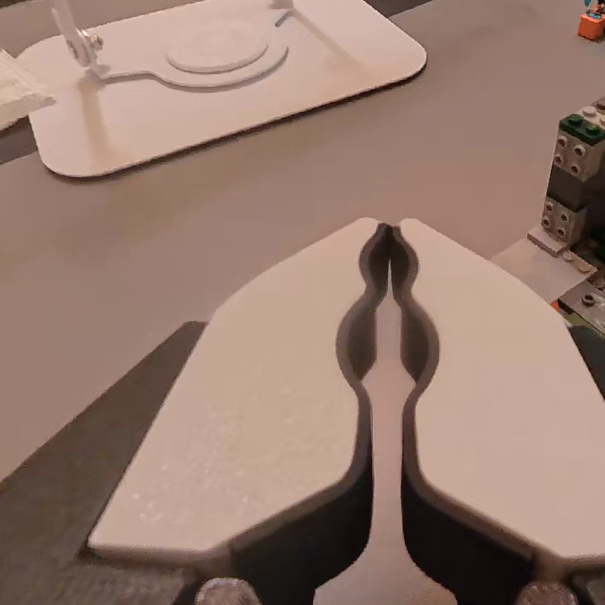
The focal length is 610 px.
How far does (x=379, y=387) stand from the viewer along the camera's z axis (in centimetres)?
22.3

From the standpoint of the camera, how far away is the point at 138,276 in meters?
0.28

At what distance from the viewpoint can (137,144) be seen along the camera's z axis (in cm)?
33.5

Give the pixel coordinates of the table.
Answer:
[218,291]

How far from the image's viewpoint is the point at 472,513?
2.62 inches

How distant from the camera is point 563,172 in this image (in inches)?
8.79

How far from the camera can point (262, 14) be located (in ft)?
1.37
